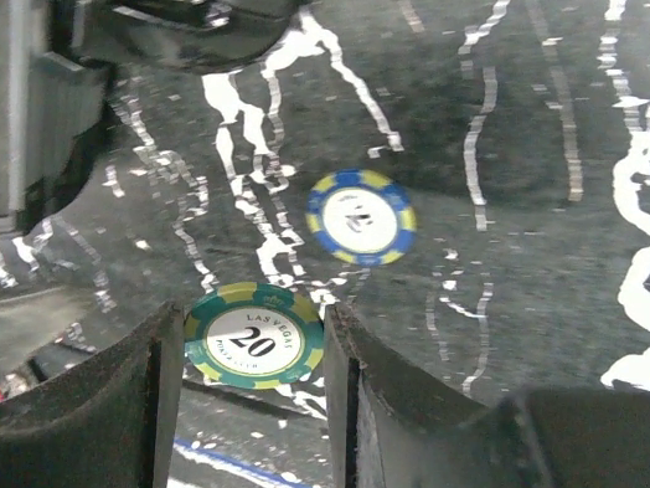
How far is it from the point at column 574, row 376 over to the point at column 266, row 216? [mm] 131 millimetres
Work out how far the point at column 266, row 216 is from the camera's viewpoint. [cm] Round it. 22 centimetres
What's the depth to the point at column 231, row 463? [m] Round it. 0.35 metres
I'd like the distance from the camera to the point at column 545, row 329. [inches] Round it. 8 inches
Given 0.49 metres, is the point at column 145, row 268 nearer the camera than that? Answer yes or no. yes
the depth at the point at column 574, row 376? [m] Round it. 0.21 metres
